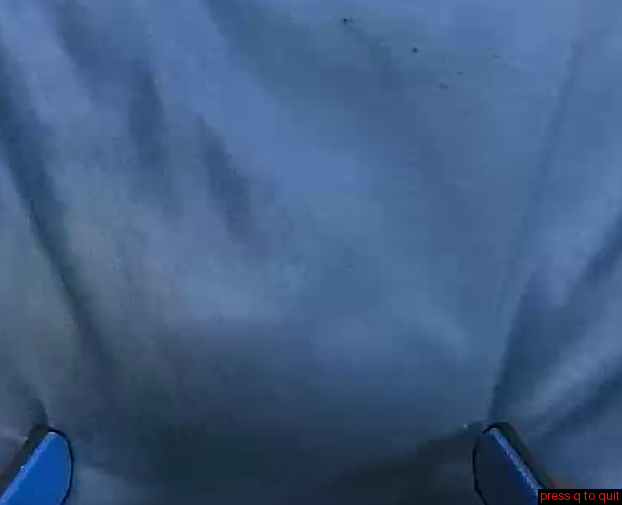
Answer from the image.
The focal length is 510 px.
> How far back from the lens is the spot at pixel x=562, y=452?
approx. 10.1 cm
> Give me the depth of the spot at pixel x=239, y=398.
approx. 9.6 cm
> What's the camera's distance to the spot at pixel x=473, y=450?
approx. 10.3 cm
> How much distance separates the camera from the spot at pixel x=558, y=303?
approx. 10.5 cm
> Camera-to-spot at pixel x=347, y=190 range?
approx. 10.3 cm
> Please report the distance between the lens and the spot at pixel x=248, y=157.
approx. 10.1 cm
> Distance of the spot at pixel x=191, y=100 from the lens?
approx. 10.3 cm
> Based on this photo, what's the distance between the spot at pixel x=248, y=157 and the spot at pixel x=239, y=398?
approx. 4.8 cm
